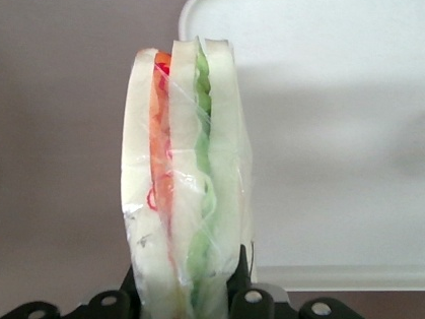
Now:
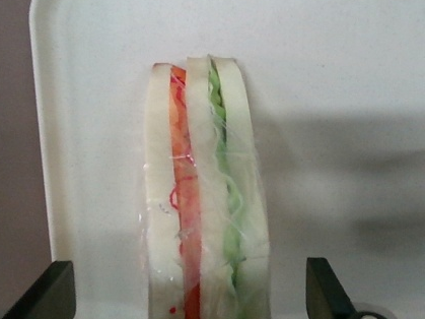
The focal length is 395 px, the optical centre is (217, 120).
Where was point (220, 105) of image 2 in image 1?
moved
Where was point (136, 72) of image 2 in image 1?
[252, 62]
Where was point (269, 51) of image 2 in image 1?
[344, 46]
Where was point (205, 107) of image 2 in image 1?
moved
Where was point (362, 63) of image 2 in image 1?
[406, 53]
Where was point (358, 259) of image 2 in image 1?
[400, 182]
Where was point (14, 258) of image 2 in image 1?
hidden
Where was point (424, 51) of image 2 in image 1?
out of view
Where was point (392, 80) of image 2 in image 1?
out of view
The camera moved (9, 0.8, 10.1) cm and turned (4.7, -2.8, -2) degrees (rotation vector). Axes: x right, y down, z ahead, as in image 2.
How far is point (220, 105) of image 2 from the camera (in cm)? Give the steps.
Same point in image 1: it moved, so can't triangulate
Depth by eye ≈ 17.1 cm
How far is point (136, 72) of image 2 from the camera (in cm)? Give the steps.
Same point in image 1: (252, 62)
Lens distortion: small
Corrected for the turn = (252, 62) rotated by (-4.7, 2.8, 2) degrees = (273, 96)
Parallax in x = 273 − 136 = 137 px
Pixels from centre = 273 − 217 = 56 px
Depth = (focal length × move right − pixels from centre × move ahead) ÷ parallax = (395 × 9 − 56 × 10.1) ÷ 137 = (3555 − 565.6) ÷ 137 = 2989.4 ÷ 137 = 21.8 cm
